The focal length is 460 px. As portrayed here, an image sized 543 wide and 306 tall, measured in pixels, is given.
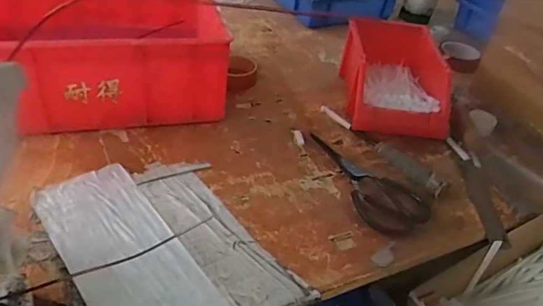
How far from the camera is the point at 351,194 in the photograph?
65.2cm

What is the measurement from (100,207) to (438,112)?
531mm

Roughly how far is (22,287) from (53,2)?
0.709 m

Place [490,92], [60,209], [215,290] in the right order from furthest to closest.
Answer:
1. [490,92]
2. [60,209]
3. [215,290]

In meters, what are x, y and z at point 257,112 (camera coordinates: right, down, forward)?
(-0.024, -0.071, 0.800)

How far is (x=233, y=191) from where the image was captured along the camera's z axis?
0.637 meters

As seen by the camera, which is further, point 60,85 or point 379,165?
point 379,165

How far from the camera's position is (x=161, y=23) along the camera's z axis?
91.8 cm

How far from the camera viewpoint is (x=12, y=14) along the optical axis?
2.875 feet

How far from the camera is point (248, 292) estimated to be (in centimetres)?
51.0

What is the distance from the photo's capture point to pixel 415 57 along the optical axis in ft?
2.697

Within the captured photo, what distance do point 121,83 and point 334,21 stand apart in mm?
601

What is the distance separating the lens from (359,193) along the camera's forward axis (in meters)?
0.651

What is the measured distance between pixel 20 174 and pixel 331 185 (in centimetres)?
42.1

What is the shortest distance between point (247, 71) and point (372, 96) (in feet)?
0.775

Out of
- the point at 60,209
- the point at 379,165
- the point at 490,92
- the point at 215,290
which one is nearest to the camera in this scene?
the point at 215,290

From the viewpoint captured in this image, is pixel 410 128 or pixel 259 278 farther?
pixel 410 128

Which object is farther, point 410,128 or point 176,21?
point 176,21

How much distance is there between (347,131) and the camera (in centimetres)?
78.4

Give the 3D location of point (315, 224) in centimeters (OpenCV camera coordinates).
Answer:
(5.8, 9.4, 60.7)

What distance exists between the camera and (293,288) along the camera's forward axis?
522mm

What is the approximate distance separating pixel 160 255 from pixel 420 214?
0.345 metres

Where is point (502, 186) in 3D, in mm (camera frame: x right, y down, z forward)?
(351, 51, 698)
